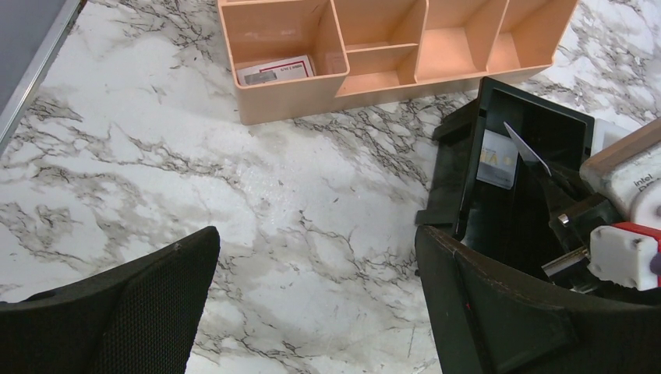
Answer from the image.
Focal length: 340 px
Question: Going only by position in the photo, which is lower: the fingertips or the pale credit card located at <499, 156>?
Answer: the fingertips

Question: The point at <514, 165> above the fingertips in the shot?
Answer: yes

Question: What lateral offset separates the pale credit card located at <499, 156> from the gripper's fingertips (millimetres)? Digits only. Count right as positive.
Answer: +189

